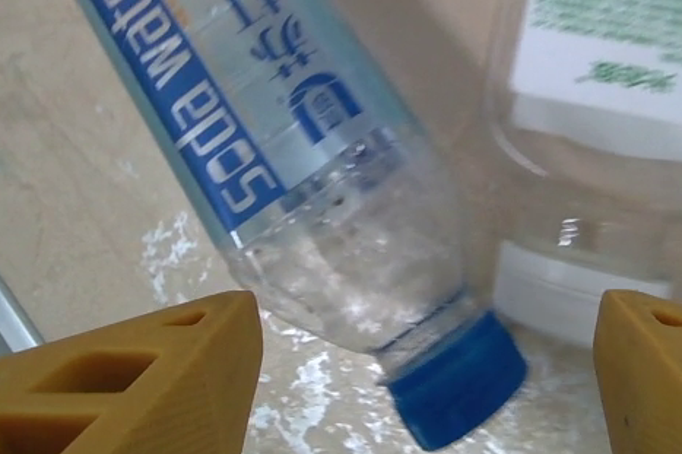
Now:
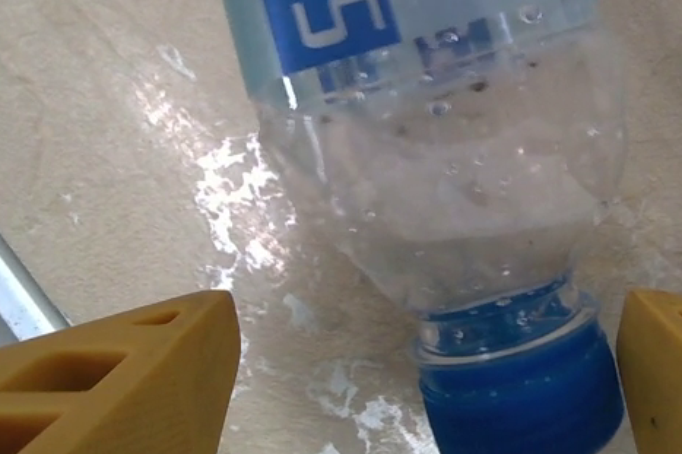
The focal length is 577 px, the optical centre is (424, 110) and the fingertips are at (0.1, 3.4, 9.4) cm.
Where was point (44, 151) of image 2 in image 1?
[43, 236]
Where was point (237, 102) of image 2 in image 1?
[166, 196]
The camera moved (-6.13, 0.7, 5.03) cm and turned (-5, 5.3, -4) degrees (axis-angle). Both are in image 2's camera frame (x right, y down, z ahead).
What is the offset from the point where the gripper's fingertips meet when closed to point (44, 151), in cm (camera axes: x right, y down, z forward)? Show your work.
Match in image 1: (43, 236)
Lens distortion: small
With the camera's turn undone = (43, 236) rotated by (5, -5.3, 4) degrees = (-40, 161)
Parallax in x = -40 − 44 = -84 px
Pixels from centre = -40 − 424 = -464 px
Depth = (focal length × move right − pixels from centre × move ahead) / parallax = (577 × (-6.13) − (-464) × 5.03) / (-84) = (-3537.01 − (-2333.92)) / (-84) = -1203.09 / (-84) = 14.3 cm
Right of the camera = (x − centre x) × depth / focal length = (44 − 424) × 14.3 / 577 = -9.4 cm
Down from the camera = (y − centre y) × depth / focal length = (151 − 110) × 14.3 / 577 = 1.0 cm
From the fingertips = (right, down, depth) − fingertips = (-9.4, 1.0, 14.3) − (0.1, 3.4, 9.4) = (-9.5, -2.4, 4.9) cm
Between the fingers? no
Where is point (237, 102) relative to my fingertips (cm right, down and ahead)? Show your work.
Match in image 1: (166, 196)
Lens distortion: small
With the camera's turn undone = (166, 196) rotated by (5, -5.3, 4) degrees = (98, 127)
Parallax in x = 98 − 237 = -139 px
Pixels from centre = 98 − 424 = -326 px
Depth = (focal length × move right − pixels from centre × move ahead) / parallax = (577 × (-6.13) − (-326) × 5.03) / (-139) = (-3537.01 − (-1639.78)) / (-139) = -1897.23 / (-139) = 13.6 cm
Right of the camera = (x − centre x) × depth / focal length = (237 − 424) × 13.6 / 577 = -4.4 cm
Down from the camera = (y − centre y) × depth / focal length = (102 − 110) × 13.6 / 577 = -0.2 cm
From the fingertips = (right, down, depth) − fingertips = (-4.4, -0.2, 13.6) − (0.1, 3.4, 9.4) = (-4.5, -3.6, 4.2) cm
Between the fingers? no
